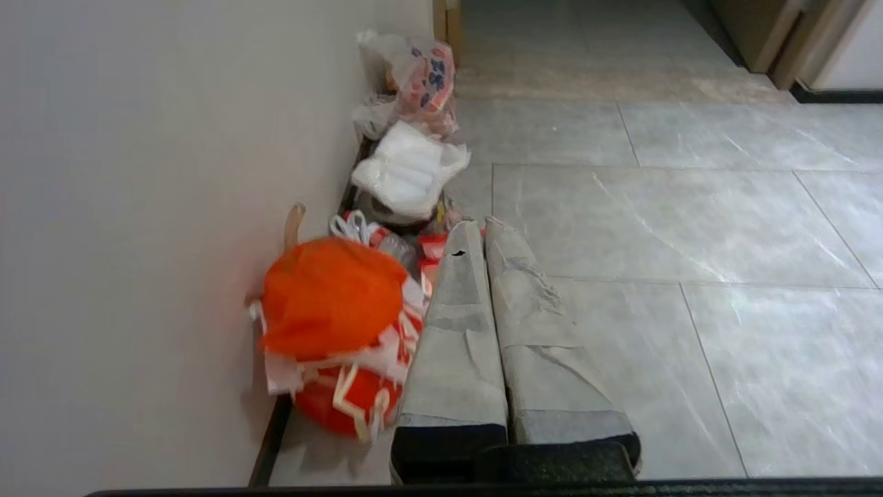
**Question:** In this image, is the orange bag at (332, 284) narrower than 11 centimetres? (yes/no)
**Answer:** No.

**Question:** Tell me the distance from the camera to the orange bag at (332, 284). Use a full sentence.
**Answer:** In this image, the depth of the orange bag at (332, 284) is roughly 59.6 centimetres.

